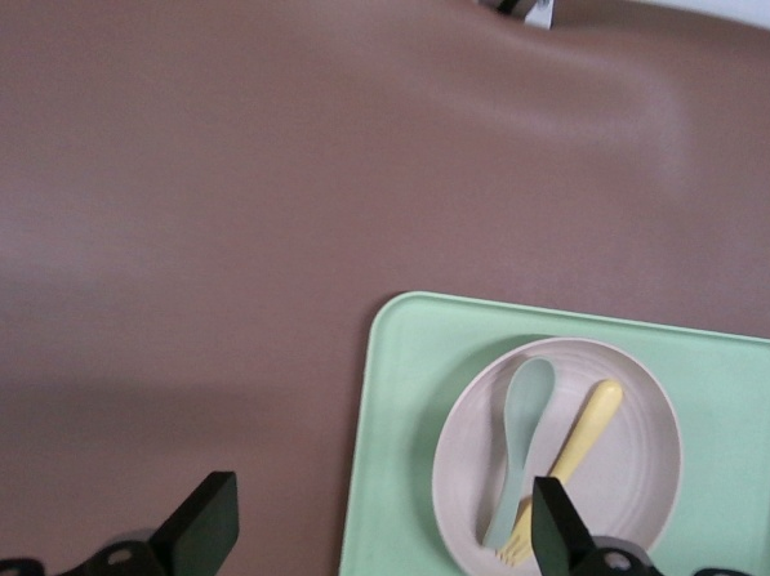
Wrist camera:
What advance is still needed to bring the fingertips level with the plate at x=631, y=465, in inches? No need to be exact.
~8 inches
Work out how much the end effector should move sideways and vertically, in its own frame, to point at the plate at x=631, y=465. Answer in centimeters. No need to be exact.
right by 17 centimeters; down by 7 centimeters
